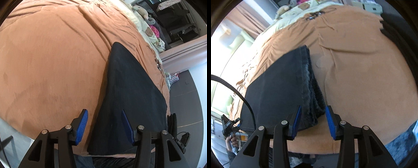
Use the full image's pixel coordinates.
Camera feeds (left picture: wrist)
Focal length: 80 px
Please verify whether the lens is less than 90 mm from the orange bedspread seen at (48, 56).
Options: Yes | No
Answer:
No
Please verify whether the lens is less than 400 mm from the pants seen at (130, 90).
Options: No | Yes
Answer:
Yes
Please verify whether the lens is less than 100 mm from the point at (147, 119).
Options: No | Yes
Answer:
No
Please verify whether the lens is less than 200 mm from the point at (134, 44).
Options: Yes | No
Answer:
No
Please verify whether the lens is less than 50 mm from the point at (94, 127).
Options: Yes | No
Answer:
No
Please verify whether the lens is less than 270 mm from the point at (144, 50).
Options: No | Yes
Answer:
No
